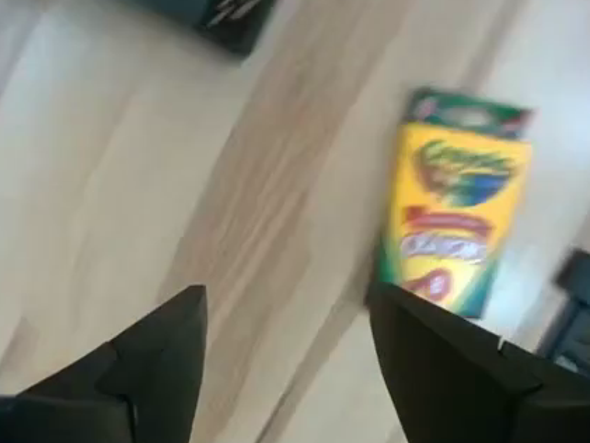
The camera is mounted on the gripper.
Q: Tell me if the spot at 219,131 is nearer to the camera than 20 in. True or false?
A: true
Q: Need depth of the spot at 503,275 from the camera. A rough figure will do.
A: 11 in
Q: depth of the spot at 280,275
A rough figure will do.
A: 9 in
